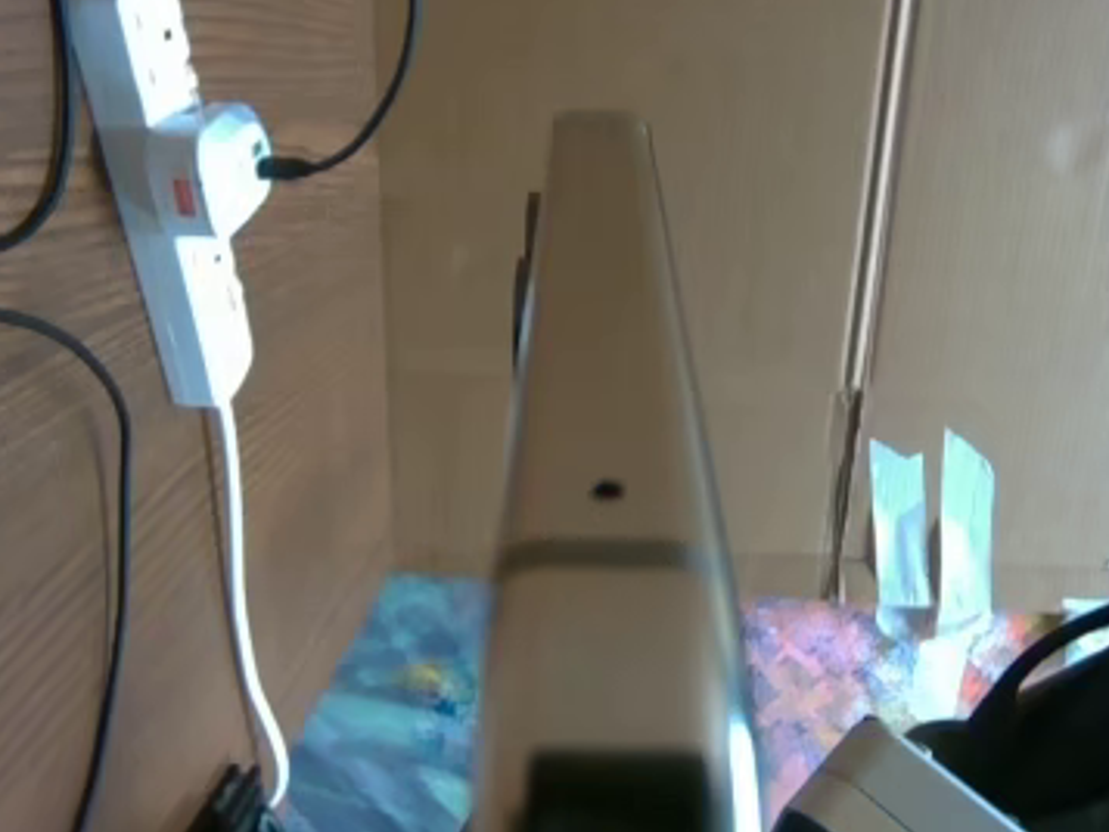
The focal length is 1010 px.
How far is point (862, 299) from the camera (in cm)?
90.5
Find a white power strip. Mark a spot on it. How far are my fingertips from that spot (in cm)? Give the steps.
Where the fingertips would meet: pixel (595, 812), depth ≈ 9.5 cm
White power strip: pixel (184, 147), depth ≈ 42.6 cm
Forward = object depth - fingertip depth = 42.6 - 9.5 = 33.1 cm
Right of the fingertips ≈ -17.8 cm
Down from the fingertips ≈ -16.4 cm
Distance = √(forward² + right² + down²) = √(33.1² + (-17.8)² + (-16.4)²) = 41.0 cm
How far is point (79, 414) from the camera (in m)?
0.43
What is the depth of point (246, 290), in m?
0.61
